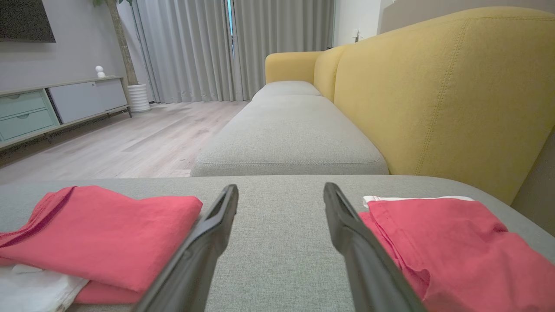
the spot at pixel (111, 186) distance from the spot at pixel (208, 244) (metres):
0.44
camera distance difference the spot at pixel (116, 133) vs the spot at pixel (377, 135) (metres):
1.39
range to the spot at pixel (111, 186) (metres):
0.40
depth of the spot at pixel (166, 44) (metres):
3.28
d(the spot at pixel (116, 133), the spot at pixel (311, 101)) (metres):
2.00
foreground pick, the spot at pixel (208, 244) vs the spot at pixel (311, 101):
spot at pixel (208, 244)
